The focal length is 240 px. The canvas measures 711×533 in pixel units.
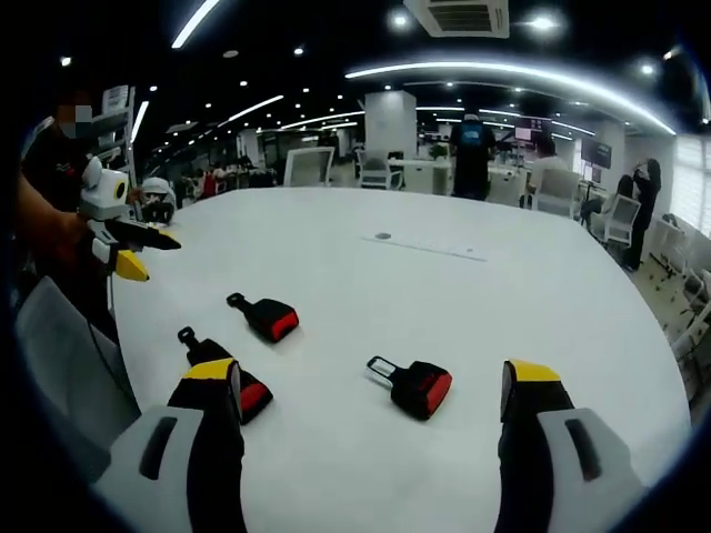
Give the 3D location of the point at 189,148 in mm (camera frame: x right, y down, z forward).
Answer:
(-4934, -3201, 4724)

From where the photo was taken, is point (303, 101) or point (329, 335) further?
point (303, 101)

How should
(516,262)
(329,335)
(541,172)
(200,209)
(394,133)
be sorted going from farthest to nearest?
(394,133) > (541,172) > (200,209) > (516,262) > (329,335)

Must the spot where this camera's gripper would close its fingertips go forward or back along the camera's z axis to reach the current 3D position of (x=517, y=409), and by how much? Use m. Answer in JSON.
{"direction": "back", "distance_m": 0.066}

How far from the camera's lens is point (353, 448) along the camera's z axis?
15.7cm

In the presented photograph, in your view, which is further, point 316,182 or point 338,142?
point 338,142

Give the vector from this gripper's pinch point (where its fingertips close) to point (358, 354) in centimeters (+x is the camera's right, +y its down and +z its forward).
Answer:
(-1.0, 4.9, 13.6)

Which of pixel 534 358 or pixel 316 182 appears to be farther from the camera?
pixel 316 182

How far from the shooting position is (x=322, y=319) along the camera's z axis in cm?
32.1

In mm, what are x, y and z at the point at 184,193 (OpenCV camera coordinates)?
(-3989, -1504, 3982)

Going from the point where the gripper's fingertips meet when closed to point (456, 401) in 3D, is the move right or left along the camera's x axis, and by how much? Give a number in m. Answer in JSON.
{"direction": "right", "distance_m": 0.089}

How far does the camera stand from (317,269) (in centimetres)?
45.5

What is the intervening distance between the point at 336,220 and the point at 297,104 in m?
6.45

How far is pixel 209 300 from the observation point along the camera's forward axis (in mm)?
362

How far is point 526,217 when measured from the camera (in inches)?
29.63

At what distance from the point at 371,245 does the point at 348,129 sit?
6171 mm

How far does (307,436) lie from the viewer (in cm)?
16.6

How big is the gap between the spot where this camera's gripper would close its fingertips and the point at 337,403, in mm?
114

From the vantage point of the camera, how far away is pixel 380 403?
0.20 meters

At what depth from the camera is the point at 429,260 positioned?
46.7 cm

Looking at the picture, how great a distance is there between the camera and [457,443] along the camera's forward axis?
14.9 centimetres

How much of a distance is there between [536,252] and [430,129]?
6029 millimetres

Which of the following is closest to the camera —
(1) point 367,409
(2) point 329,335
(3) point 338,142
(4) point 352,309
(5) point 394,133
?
(1) point 367,409

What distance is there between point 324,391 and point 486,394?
169 millimetres

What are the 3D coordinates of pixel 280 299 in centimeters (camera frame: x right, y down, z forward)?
(-13.6, 6.3, 36.7)

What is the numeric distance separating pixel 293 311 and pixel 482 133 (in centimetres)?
269.9

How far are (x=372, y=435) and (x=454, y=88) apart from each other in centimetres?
609.3
